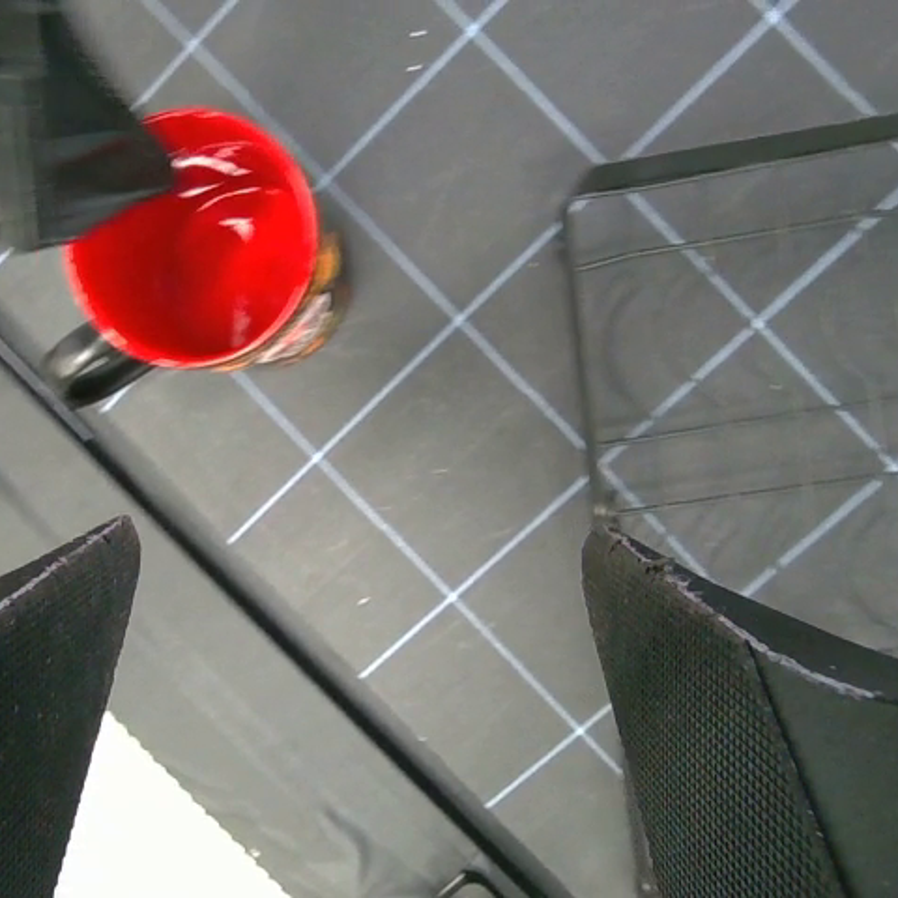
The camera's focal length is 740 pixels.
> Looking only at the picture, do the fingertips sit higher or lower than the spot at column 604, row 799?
higher
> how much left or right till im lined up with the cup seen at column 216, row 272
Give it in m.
0.075 to the left
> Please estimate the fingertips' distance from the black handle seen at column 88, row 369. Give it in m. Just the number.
0.219
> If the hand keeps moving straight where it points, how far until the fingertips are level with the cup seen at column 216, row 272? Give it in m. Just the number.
0.218
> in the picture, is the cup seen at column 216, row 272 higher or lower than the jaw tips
higher
